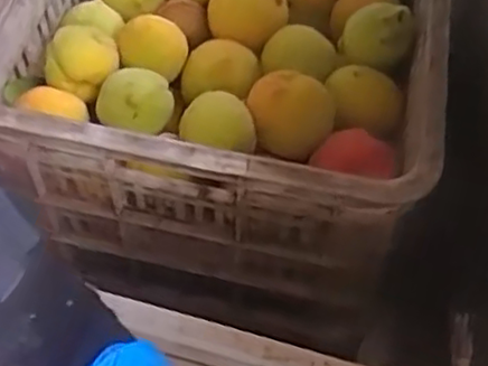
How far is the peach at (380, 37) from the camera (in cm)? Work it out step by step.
Endpoints: (339, 38), (414, 38)
Actual span: about 6.1 cm
Apparent span = 414 - 339 = 75 px
Focal length: about 730 px
Distance from the camera = focal length * actual span / apparent span = 730 * 6.1 / 75 = 59.4 cm
